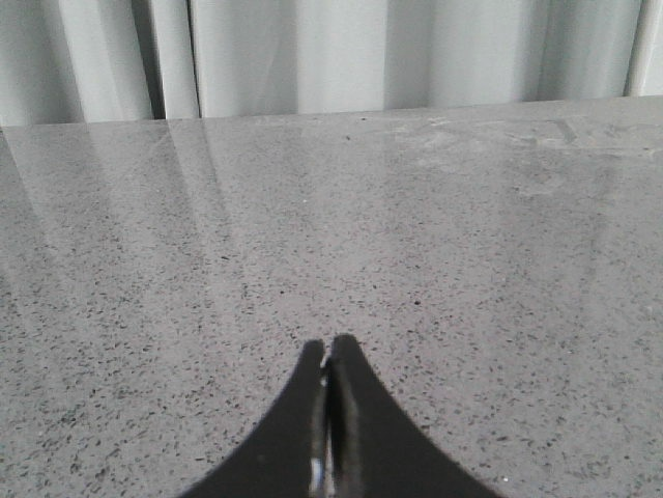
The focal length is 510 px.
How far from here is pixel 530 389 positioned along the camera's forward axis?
0.695 ft

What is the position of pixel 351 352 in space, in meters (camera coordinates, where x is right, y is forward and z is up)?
(0.005, 0.105, -0.024)

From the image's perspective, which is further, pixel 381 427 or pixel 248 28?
pixel 248 28

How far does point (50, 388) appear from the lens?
0.226 metres

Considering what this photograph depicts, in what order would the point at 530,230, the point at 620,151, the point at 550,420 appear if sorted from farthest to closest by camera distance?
the point at 620,151
the point at 530,230
the point at 550,420

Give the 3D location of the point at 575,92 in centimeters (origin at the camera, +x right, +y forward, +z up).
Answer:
(30.8, 64.1, 17.9)

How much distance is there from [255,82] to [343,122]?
126 mm

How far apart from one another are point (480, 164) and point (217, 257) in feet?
0.834

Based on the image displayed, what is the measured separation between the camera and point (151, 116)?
65.4 centimetres

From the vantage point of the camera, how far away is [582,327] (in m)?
0.245

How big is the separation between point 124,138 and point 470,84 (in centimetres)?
41.7

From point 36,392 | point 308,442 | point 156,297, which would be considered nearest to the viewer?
point 308,442

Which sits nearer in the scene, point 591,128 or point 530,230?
point 530,230

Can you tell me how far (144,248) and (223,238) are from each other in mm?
51

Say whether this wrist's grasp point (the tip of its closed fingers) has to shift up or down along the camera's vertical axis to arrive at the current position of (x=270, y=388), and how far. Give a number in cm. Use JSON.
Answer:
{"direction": "down", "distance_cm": 3.3}

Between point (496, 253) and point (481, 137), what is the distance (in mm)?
243

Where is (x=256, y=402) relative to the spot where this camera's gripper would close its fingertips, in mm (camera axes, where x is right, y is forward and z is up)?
(-33, 97, -37)

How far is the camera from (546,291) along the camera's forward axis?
273 millimetres

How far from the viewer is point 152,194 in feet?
1.397

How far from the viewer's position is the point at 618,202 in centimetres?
36.6

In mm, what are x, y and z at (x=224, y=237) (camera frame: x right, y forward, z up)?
(-71, 349, 0)

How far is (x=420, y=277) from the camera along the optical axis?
0.955ft

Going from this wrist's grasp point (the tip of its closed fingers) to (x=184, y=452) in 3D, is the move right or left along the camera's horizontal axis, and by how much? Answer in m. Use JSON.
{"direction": "left", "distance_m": 0.057}

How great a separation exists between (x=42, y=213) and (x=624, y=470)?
0.406 m

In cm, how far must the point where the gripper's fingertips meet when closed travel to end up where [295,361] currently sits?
12.1

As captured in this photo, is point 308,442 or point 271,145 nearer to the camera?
point 308,442

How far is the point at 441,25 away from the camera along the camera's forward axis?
604 millimetres
